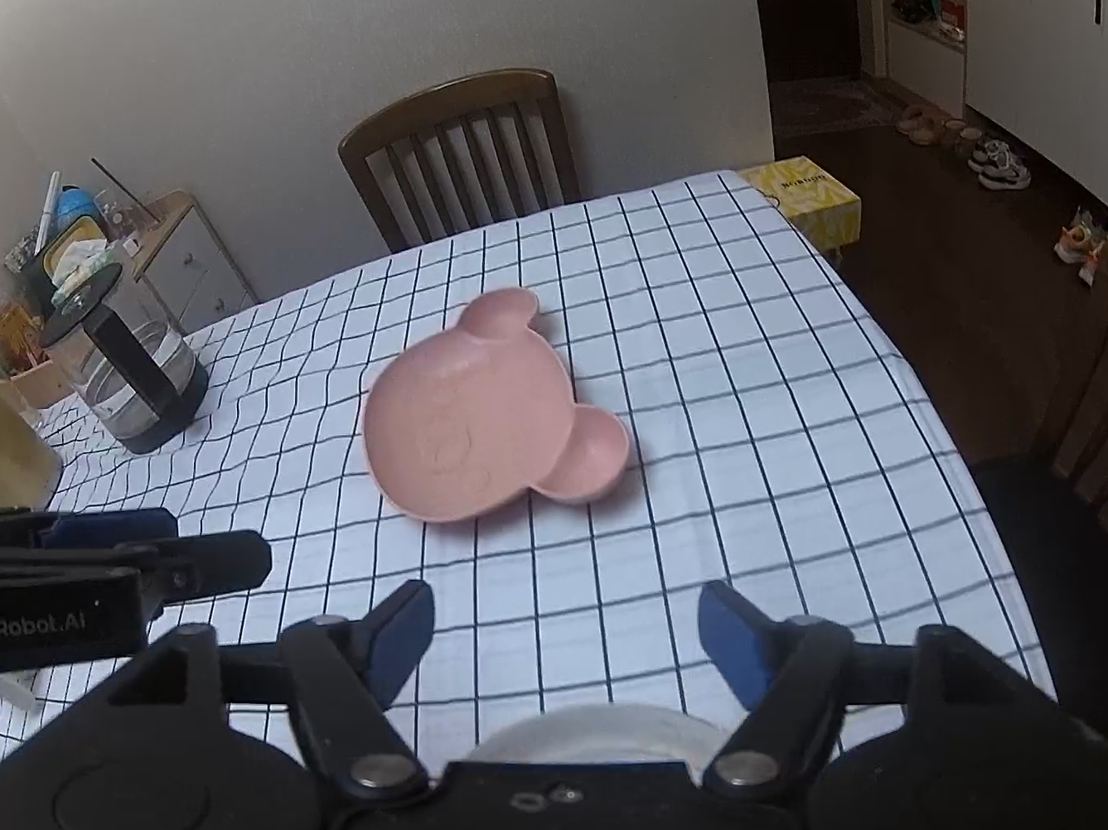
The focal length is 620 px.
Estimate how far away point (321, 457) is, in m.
0.479
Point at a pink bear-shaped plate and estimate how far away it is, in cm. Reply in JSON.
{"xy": [472, 420], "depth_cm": 45.8}
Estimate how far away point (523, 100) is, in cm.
103.9
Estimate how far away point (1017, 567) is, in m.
0.557
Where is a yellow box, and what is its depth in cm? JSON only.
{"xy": [809, 195], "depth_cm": 112.6}
